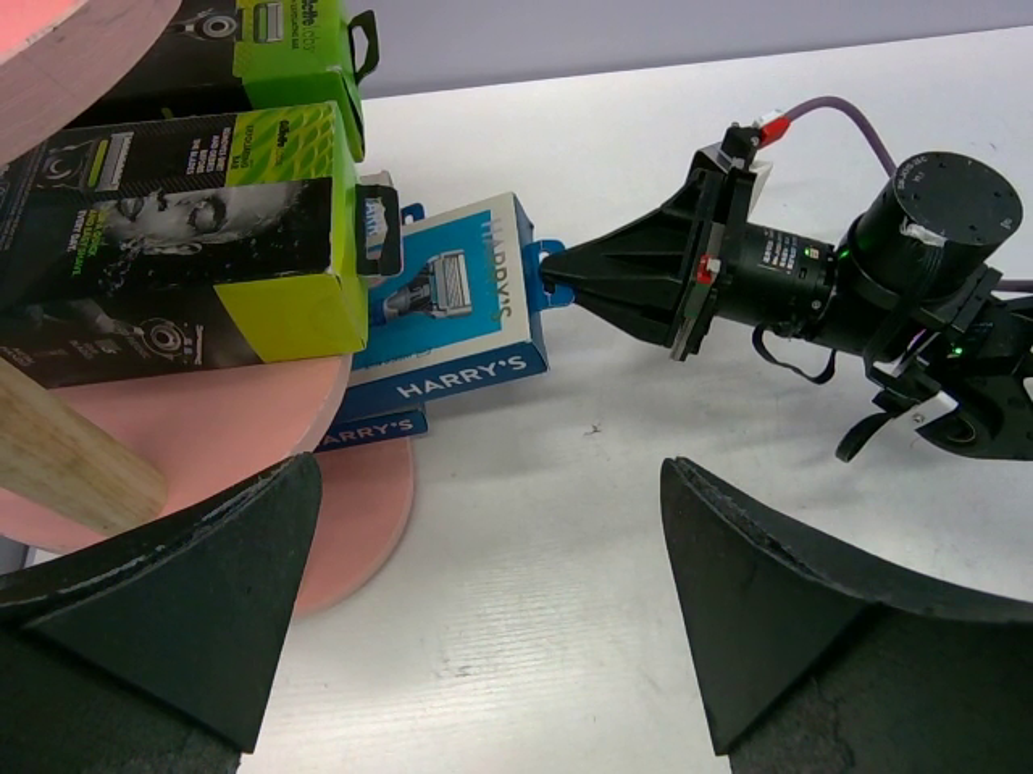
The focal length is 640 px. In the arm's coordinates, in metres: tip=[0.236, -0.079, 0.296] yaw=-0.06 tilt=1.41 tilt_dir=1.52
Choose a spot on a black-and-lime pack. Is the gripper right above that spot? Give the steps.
Black-and-lime pack: at (184, 242)
Spot straight below the gripper: (516, 652)
Gap right in the picture: about -0.121 m
Gap up in the picture: about 0.106 m
Picture right, in the arm's axes = (cos(yaw), sin(yaw)) = (cos(-0.06), sin(-0.06)) = (0.998, -0.060)
Picture up, in the arm's axes = (-sin(yaw), cos(yaw)) = (0.060, 0.998)
Move = gap right * picture right + gap up * picture up = -0.121 * (0.998, -0.060) + 0.106 * (0.060, 0.998) = (-0.114, 0.113) m
Target = tip + move = (0.236, -0.079) + (-0.114, 0.113) = (0.122, 0.034) m
Distance to move = sqrt((-0.114)^2 + 0.113^2) = 0.161 m
Lined up (within 0.02 m)? 0.161 >= 0.02, so no
